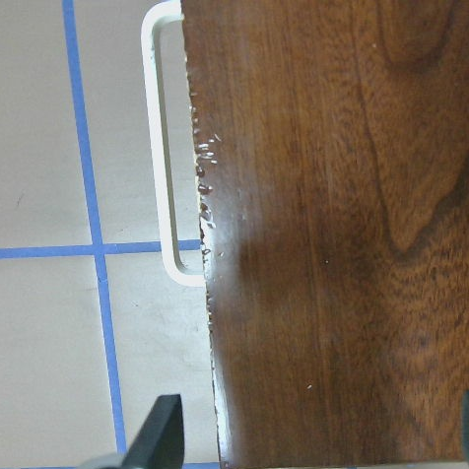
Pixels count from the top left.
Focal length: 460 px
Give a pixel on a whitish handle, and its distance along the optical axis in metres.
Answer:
(157, 148), 0.27 m
